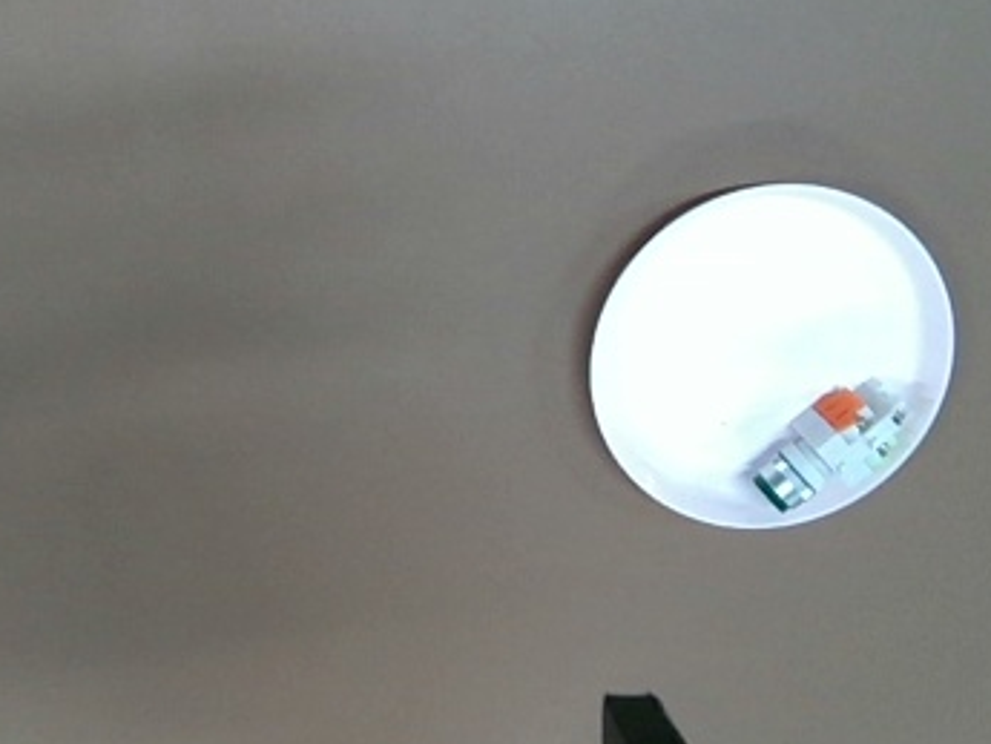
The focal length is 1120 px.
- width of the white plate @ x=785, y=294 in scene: 18.6 centimeters
